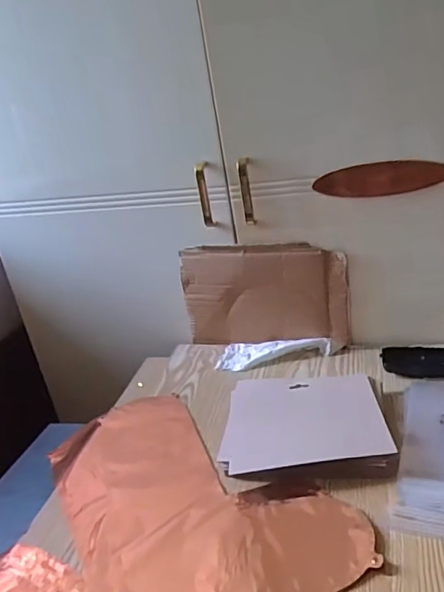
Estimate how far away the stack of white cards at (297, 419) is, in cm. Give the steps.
Endpoints: (218, 460), (394, 441)
Real size ~ 22.9 cm
Size in the image = sqrt((394 - 218)**2 + (460 - 441)**2) = 177 px
Focal length ~ 520 px
Depth = focal length * real size / size in the image = 520 * 22.9 / 177 = 67.3 cm
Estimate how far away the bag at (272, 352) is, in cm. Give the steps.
Endpoints: (219, 359), (333, 350)
Real size ~ 18.6 cm
Size in the image = sqrt((333 - 219)**2 + (359 - 350)**2) = 114 px
Depth = focal length * real size / size in the image = 520 * 18.6 / 114 = 84.8 cm
